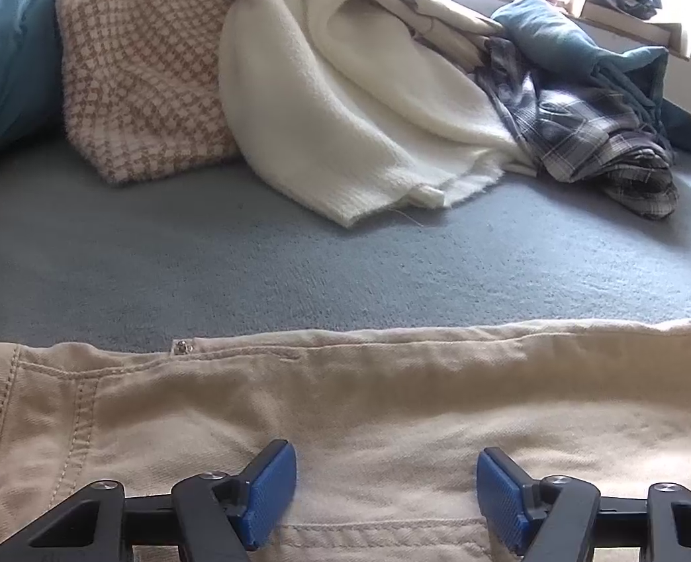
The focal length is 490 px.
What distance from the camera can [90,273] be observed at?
0.25 m

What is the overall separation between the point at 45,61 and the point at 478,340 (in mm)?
429

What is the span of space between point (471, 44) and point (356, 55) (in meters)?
0.17

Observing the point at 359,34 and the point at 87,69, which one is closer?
the point at 87,69

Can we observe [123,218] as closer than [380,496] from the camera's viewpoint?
No

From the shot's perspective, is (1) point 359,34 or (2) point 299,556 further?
(1) point 359,34

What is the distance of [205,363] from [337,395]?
0.05 meters

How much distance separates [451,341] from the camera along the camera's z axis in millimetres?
188

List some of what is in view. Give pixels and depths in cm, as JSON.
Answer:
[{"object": "grey-blue bed cover", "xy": [185, 262], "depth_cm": 26.7}, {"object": "small metal rivet", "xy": [180, 347], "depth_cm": 18.3}, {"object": "beige trousers", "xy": [385, 409], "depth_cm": 17.5}]

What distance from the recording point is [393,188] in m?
0.33

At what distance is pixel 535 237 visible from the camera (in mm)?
313

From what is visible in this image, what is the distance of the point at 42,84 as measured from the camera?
0.36 metres

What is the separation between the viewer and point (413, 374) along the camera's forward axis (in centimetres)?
17.9

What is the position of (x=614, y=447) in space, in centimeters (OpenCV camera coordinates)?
(9.9, 6.0, 15.7)

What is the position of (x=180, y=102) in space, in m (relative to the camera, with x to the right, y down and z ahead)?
(-0.133, -0.146, 0.369)

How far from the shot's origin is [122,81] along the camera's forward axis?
0.39m

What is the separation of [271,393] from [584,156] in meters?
0.34

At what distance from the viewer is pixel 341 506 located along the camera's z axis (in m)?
0.14
